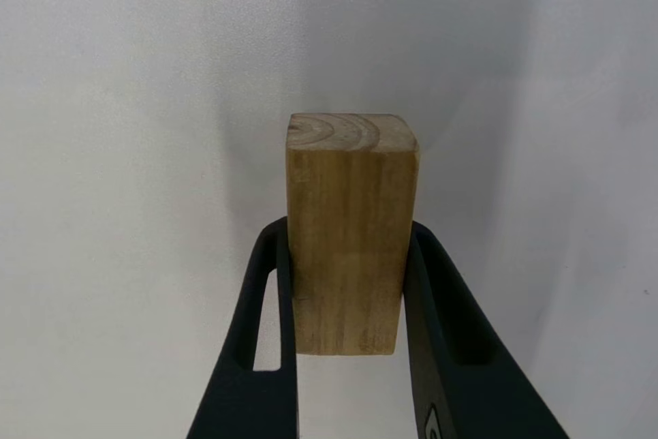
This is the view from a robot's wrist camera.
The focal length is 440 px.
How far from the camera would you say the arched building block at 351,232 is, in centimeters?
10.2 cm
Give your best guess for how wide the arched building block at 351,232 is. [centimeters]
2.8 cm
